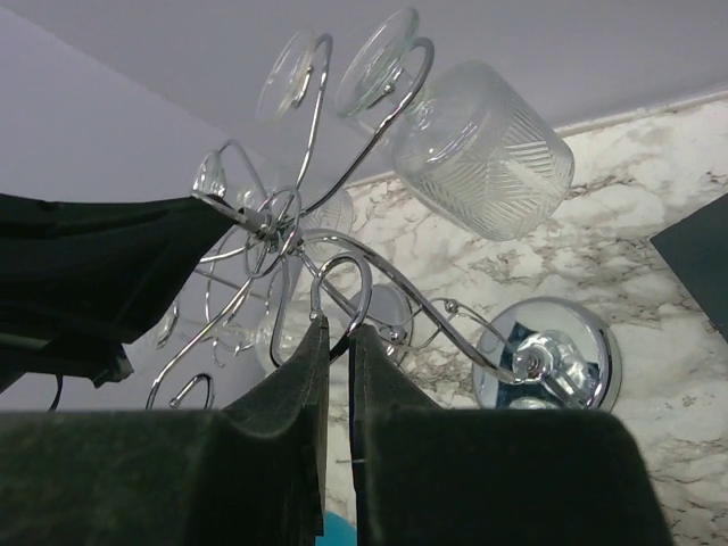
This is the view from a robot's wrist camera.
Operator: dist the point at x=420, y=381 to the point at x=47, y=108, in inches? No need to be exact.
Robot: 26 inches.
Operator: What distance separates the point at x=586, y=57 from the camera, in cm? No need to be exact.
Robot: 45 centimetres.
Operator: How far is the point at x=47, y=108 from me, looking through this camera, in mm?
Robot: 656 millimetres.
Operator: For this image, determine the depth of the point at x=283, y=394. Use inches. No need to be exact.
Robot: 3 inches.
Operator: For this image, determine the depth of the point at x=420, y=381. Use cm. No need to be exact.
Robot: 55 centimetres.
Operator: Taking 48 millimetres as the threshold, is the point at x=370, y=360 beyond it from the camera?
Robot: Yes.
